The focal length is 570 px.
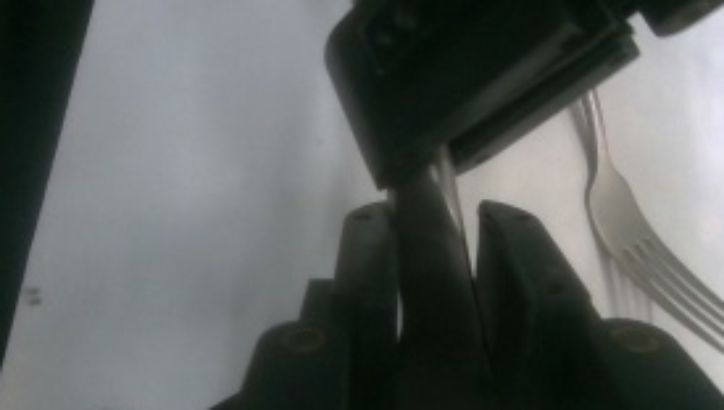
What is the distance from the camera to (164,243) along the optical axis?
0.362 feet

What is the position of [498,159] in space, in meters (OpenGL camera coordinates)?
(0.038, 0.013, -0.157)

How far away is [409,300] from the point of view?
7.8cm

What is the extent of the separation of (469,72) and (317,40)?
0.234ft

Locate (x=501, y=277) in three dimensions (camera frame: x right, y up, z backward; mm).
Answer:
(19, -10, -78)

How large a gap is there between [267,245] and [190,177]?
21mm

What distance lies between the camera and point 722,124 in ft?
0.717

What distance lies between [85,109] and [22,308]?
37 millimetres

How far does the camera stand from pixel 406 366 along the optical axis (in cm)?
7.3

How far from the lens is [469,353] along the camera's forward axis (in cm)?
7.4

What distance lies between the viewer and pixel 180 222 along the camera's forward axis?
0.369 feet

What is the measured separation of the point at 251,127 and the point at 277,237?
24mm

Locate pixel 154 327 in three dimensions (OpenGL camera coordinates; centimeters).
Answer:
(-3.8, -2.3, -10.7)

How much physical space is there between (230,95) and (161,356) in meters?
0.054

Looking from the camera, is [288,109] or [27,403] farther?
[288,109]

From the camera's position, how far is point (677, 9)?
0.076 m

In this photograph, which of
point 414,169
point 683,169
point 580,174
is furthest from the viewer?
point 683,169

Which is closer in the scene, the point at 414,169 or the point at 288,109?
the point at 414,169

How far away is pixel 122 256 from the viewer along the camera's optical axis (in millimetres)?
106

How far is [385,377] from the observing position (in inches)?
2.58

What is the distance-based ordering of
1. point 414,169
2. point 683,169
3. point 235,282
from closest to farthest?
point 414,169 < point 235,282 < point 683,169

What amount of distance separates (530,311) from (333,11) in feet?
0.316

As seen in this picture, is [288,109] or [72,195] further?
[288,109]
